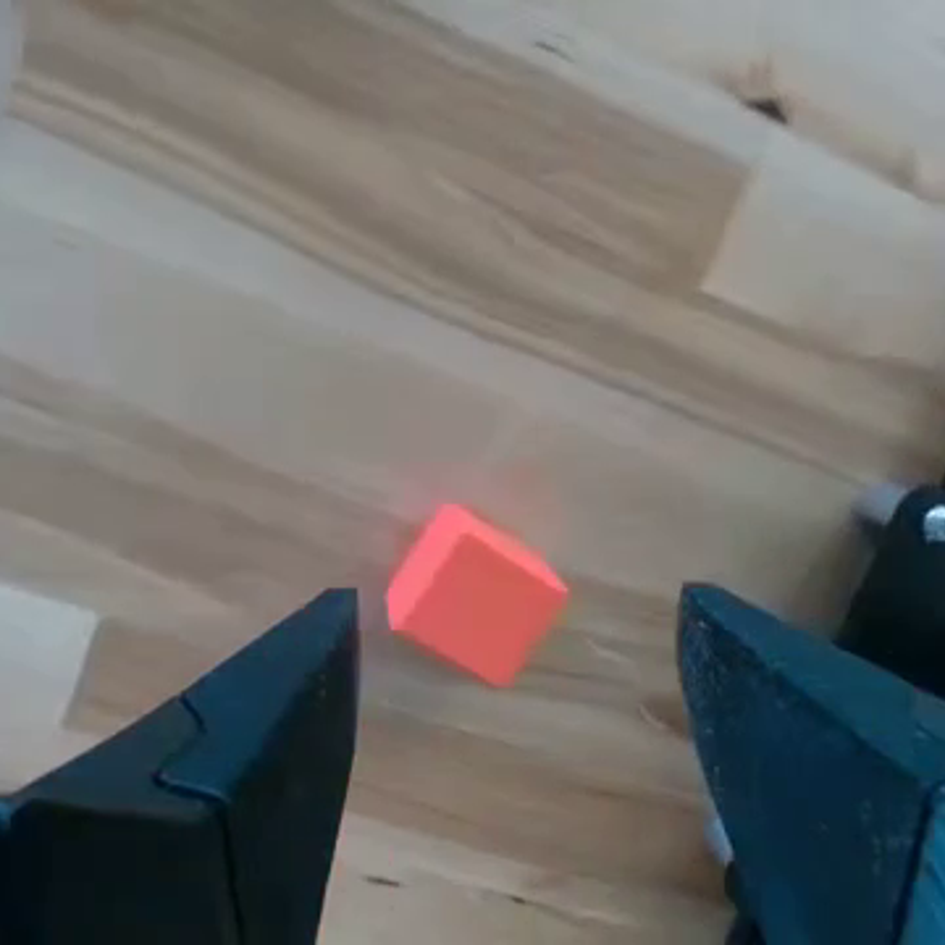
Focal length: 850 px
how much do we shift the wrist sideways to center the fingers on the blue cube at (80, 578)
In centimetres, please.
Blue cube not found
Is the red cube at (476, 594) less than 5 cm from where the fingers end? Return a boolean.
False
